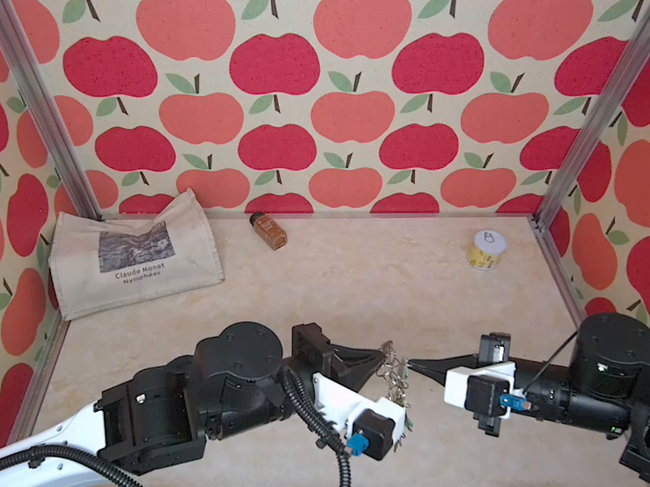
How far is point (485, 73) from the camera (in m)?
0.995
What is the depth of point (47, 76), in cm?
98.8
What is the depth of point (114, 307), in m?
1.054
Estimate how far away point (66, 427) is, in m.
0.419
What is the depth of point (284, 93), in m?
1.036
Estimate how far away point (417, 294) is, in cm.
108.9
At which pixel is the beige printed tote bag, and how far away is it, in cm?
(98, 266), 103.3 cm
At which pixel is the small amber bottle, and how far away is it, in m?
(268, 230), 1.161 m
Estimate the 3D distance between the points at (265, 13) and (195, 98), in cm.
24.0
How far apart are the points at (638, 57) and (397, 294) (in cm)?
65.9
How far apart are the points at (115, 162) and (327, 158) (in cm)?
52.2
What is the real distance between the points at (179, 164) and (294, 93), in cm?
33.8
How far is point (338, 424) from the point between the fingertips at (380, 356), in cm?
13.0
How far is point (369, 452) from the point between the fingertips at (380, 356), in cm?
14.4
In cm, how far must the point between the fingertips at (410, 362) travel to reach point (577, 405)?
16.5
